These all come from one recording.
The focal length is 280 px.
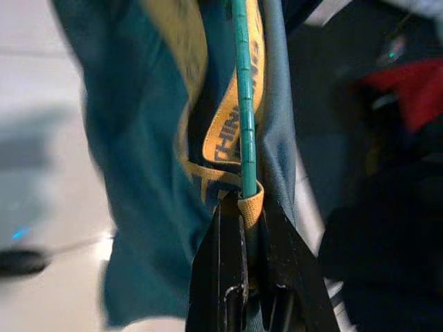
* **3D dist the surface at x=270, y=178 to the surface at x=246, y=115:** 1 in.
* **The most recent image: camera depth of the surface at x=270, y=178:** 4 in.
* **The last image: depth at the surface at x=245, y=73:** 3 in.
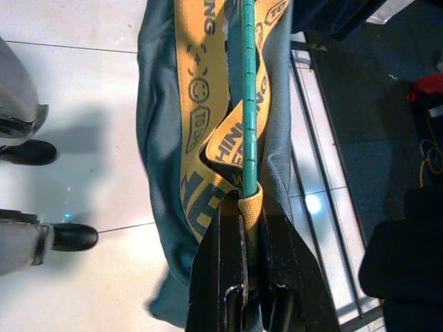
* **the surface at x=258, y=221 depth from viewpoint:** 3 in.
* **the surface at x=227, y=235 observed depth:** 3 in.
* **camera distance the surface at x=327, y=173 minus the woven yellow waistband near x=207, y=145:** 37 in.
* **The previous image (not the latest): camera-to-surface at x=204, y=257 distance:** 3 in.
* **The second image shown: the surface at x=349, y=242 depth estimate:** 40 in.
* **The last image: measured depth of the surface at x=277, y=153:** 5 in.
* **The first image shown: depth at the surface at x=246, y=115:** 3 in.
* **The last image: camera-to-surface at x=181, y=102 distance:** 7 in.
